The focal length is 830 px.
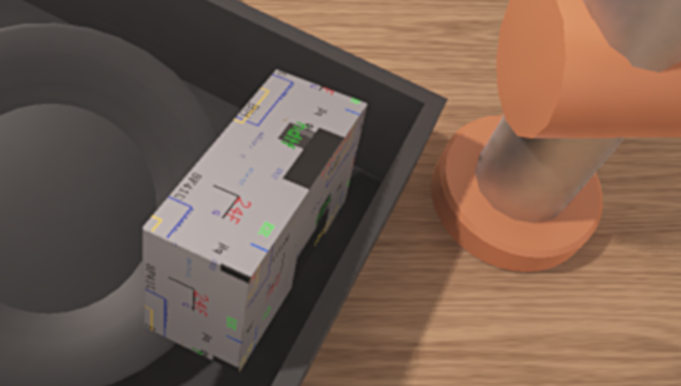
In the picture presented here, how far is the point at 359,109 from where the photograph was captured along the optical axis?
54.3 cm

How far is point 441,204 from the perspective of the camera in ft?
2.327

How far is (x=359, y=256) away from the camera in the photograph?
0.557m

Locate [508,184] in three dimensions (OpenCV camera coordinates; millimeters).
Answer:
(129, -7, 667)

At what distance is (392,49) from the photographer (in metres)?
0.810

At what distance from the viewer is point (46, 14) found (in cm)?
75.7

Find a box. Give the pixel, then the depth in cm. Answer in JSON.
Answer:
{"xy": [249, 218], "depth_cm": 46.1}

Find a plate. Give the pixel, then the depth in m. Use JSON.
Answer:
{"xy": [24, 205], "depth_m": 0.558}

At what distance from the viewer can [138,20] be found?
704mm

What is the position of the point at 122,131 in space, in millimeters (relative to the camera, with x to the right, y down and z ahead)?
(-156, -44, 582)

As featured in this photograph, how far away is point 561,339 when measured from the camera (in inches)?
27.12

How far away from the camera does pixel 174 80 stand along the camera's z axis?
581mm
